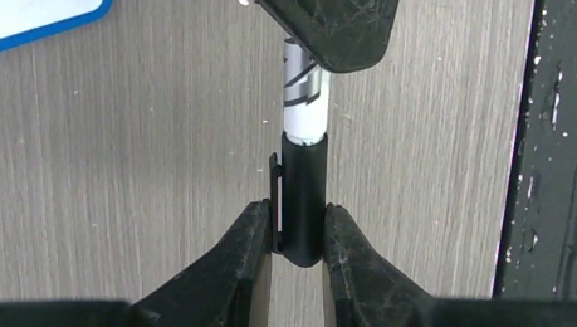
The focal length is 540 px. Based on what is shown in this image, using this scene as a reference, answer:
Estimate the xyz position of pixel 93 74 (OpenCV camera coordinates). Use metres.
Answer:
(-0.133, -0.061, 0.371)

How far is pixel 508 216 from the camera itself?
384 mm

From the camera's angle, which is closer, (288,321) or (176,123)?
(176,123)

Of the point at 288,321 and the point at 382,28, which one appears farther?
the point at 288,321

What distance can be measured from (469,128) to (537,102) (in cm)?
4.9

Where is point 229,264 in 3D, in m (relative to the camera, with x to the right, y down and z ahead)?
(-0.010, 0.018, 0.097)

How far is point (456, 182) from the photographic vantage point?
0.380 m

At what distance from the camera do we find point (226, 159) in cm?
38.2

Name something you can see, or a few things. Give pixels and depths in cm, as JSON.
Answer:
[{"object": "marker", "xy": [301, 88], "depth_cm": 11.4}]

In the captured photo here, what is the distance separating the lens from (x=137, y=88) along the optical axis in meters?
0.373

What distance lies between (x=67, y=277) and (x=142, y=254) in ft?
0.199

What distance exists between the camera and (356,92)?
0.367m

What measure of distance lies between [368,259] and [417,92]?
28.5 cm

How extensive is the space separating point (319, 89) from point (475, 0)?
0.909ft

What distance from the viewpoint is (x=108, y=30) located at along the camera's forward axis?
14.32 inches

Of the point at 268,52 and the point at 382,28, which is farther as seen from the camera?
the point at 268,52

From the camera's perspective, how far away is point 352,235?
0.373ft

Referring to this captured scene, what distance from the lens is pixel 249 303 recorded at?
0.274 ft
